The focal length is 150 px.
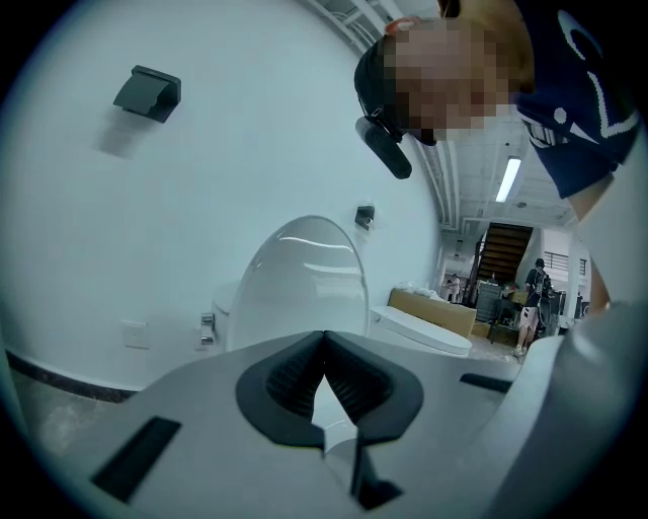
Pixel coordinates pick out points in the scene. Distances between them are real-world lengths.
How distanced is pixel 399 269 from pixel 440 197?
2299 millimetres

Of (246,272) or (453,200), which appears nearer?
(246,272)

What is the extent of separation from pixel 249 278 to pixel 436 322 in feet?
5.20

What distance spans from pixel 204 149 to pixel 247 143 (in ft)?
0.54

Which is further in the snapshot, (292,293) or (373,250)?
(373,250)

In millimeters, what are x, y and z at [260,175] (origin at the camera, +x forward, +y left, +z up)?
(534, 252, 323)

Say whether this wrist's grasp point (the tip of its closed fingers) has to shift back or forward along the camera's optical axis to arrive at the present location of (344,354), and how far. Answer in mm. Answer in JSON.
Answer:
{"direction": "back", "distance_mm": 28}

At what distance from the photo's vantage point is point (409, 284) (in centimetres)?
160.4

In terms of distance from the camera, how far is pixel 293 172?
628mm

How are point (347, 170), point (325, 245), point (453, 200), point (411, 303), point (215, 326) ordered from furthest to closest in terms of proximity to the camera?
point (453, 200), point (411, 303), point (347, 170), point (325, 245), point (215, 326)

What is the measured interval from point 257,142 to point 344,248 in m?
0.55

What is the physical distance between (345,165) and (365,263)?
0.68 meters

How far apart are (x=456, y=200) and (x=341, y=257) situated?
11.841ft

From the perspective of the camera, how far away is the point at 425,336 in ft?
2.49

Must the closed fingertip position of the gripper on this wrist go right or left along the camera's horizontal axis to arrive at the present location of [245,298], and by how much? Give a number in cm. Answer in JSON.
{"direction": "left", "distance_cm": 14.0}

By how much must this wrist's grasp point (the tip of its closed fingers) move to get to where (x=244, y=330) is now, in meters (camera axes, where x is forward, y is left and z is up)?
(0.117, 0.144, -0.070)

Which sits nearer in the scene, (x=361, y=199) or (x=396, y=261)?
(x=361, y=199)

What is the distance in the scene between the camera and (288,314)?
0.965ft

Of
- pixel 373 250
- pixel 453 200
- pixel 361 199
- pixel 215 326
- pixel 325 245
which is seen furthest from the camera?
pixel 453 200

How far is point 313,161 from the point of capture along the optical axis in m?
0.69

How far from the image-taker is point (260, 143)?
1.653 ft

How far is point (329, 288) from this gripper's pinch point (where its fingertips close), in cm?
26.5

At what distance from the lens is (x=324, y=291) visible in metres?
0.36

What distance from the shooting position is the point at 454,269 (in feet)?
15.20

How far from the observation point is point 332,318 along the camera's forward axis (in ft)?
1.21

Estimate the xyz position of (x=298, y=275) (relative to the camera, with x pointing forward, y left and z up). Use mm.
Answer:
(318, 57, -36)

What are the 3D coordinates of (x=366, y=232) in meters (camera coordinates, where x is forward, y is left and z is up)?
(1.074, -0.296, 0.184)
